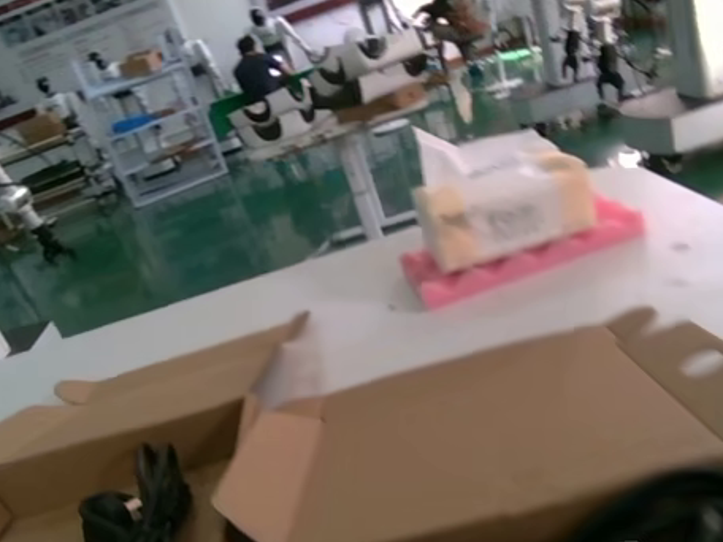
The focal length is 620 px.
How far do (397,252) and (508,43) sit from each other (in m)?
5.004

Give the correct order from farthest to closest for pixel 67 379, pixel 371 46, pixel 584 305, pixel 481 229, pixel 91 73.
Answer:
pixel 91 73 → pixel 371 46 → pixel 67 379 → pixel 481 229 → pixel 584 305

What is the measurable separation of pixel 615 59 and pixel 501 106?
93.34 inches

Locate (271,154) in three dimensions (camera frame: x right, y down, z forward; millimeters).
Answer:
(-274, -357, 1938)

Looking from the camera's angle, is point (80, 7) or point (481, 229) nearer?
point (481, 229)

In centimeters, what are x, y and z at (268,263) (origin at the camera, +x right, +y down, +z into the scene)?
(-48.3, -3.5, 327.2)

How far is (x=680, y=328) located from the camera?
0.400 metres

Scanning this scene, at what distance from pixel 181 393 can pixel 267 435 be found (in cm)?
17.6

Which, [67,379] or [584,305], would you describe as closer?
[584,305]

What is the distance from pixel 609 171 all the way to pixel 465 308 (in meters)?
0.330

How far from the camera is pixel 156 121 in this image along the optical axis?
566.1 cm

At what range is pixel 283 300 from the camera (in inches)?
29.93

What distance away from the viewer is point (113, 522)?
41.0cm

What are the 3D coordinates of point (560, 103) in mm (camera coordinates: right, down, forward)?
(976, -819, 3065)

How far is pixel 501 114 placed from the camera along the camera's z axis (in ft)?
14.077

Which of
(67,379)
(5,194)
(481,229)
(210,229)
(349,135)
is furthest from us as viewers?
(210,229)

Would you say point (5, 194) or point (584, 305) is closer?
point (584, 305)

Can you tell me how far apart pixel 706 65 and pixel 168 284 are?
2.766m

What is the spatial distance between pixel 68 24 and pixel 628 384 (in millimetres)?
6793

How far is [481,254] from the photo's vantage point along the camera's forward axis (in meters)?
0.587

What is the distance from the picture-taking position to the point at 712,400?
31.8 cm

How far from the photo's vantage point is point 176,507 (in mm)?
416

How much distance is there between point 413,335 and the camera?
1.877 feet
